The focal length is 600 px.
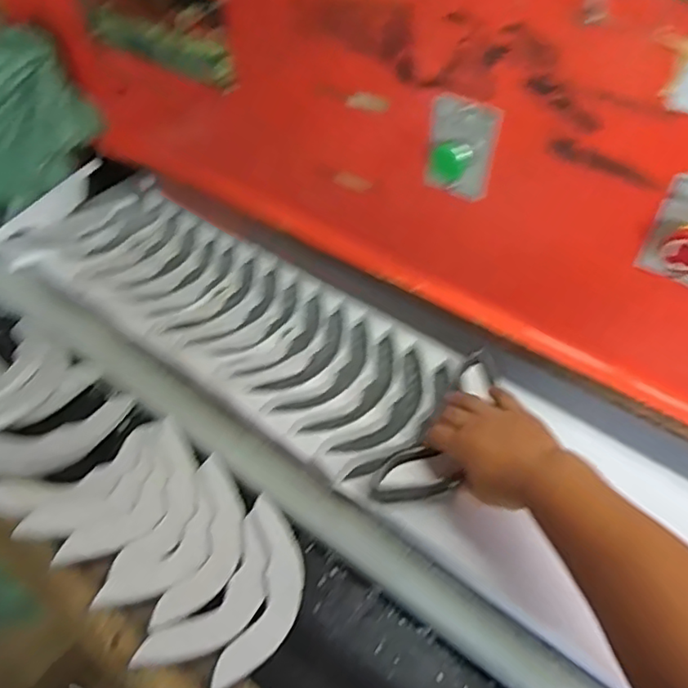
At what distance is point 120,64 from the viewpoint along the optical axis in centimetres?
89.9

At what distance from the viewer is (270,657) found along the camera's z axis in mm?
519

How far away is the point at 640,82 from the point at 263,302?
19.14 inches

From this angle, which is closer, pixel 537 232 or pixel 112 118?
pixel 537 232

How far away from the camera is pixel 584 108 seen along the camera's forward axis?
0.48 m

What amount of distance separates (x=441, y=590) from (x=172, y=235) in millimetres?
609

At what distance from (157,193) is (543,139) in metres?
0.62

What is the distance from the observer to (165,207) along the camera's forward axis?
917 mm

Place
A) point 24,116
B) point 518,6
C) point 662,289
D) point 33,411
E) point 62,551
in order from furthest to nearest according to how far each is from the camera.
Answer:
1. point 24,116
2. point 33,411
3. point 662,289
4. point 62,551
5. point 518,6

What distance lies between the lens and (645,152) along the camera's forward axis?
0.48 metres

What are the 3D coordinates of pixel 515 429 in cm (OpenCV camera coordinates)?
(14.8, 7.4, 52.4)

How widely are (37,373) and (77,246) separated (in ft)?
0.78

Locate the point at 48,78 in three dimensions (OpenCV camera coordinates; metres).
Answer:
(-0.421, -0.378, 0.847)

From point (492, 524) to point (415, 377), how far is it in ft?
0.65

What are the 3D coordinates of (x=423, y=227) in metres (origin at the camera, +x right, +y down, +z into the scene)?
(0.085, -0.125, 0.653)

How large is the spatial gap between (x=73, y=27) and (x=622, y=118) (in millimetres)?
799

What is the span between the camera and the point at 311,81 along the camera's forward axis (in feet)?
2.09

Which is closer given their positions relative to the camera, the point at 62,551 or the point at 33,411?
the point at 62,551

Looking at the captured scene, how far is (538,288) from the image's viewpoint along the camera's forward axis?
2.144ft

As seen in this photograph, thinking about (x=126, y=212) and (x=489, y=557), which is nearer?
(x=489, y=557)

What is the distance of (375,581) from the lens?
1.927 ft

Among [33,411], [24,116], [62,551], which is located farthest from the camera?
[24,116]

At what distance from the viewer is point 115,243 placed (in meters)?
0.87
